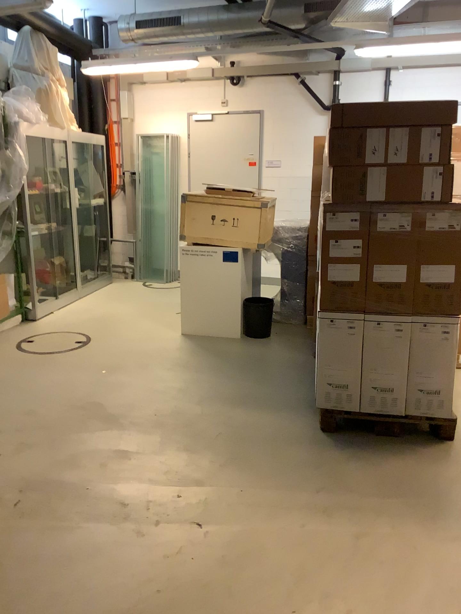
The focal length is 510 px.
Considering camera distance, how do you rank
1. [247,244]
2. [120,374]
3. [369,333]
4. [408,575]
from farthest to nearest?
[247,244], [120,374], [369,333], [408,575]

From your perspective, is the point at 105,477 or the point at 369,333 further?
the point at 369,333

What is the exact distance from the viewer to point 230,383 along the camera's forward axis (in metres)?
3.83

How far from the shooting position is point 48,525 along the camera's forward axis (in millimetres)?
2301

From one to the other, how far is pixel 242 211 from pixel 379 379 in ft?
7.50

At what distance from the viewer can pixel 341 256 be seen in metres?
2.93

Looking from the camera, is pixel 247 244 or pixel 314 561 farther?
pixel 247 244

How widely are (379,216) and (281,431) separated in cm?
140

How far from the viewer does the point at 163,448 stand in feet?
9.61

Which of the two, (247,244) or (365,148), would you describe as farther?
(247,244)

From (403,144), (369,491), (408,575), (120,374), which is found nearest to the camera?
(408,575)

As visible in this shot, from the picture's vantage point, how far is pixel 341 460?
281 centimetres

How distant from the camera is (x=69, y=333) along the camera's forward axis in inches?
194

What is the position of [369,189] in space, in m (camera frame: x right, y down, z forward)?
(0.77, -0.61, 2.82)

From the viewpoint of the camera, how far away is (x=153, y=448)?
9.61 ft

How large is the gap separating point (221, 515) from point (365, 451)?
3.23ft

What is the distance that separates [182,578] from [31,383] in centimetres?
225

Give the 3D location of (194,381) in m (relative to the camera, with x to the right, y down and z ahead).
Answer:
(-0.27, 0.61, 3.87)

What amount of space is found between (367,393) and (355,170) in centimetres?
130

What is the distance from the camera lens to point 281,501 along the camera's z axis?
246cm

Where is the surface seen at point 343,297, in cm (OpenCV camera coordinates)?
(66, -2, 296)

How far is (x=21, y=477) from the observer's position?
2.64 meters

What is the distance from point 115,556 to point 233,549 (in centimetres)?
49
